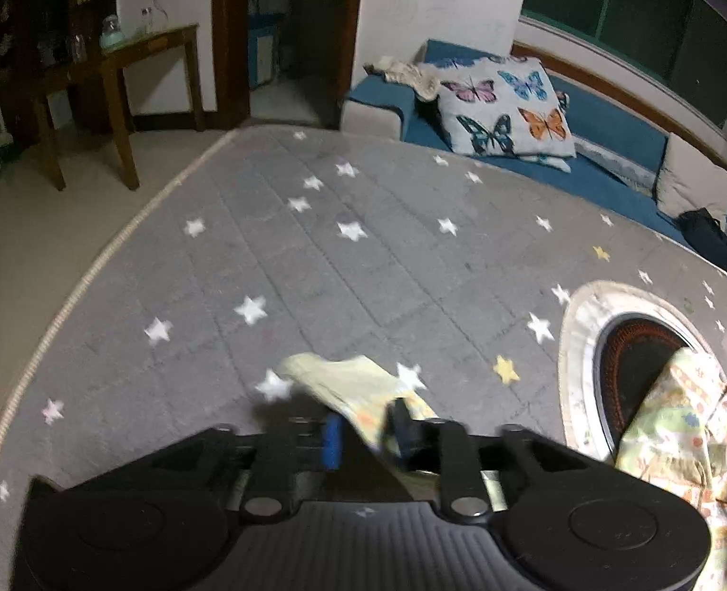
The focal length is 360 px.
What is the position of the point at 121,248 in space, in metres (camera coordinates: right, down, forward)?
(-0.249, -0.052, 0.301)

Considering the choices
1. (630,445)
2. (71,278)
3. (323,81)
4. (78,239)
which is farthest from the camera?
(323,81)

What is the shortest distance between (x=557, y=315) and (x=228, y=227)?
1.069ft

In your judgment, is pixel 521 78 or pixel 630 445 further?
pixel 521 78

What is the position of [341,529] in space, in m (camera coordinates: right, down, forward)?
(-0.004, 0.041, 0.052)

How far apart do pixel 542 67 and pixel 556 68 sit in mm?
431

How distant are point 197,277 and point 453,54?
168.7 centimetres

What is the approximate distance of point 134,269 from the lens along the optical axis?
28.4cm

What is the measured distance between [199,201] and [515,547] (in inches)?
15.92

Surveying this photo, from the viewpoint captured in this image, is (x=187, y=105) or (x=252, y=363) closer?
(x=252, y=363)

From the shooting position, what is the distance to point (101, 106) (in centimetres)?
191.6

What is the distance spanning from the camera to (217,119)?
2.00 m

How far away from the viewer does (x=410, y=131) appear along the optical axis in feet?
4.10

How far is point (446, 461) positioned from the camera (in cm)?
7.5

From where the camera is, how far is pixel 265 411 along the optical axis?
212 millimetres

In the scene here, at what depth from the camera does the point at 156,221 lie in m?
0.33

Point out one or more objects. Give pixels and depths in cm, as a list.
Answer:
- butterfly cushion [503, 109]: 120.5 cm
- grey star-printed cloth [317, 251]: 31.4 cm
- blue sofa [603, 128]: 136.5 cm
- wooden side table [112, 88]: 112.2 cm

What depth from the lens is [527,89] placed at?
3.956 ft
